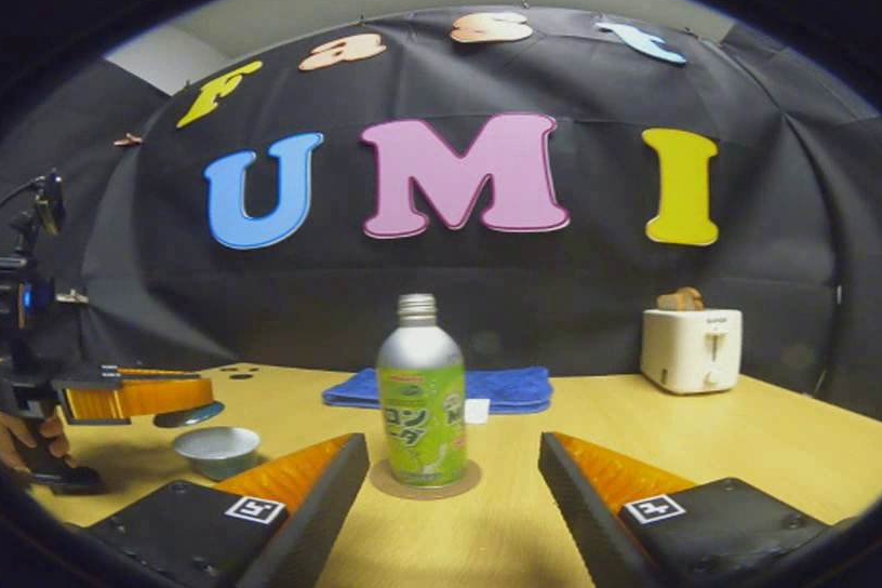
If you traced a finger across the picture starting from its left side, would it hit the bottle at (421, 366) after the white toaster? no
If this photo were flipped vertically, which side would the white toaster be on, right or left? right
